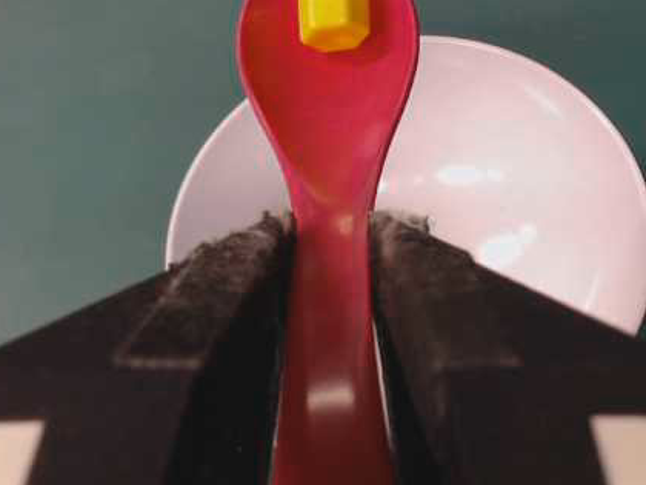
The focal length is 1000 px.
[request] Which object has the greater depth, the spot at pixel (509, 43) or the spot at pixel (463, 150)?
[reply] spot at pixel (509, 43)
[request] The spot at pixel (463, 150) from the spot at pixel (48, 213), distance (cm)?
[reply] 17.7
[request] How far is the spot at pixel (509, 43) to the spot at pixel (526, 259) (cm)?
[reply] 11.7
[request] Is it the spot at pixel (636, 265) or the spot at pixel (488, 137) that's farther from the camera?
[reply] spot at pixel (488, 137)
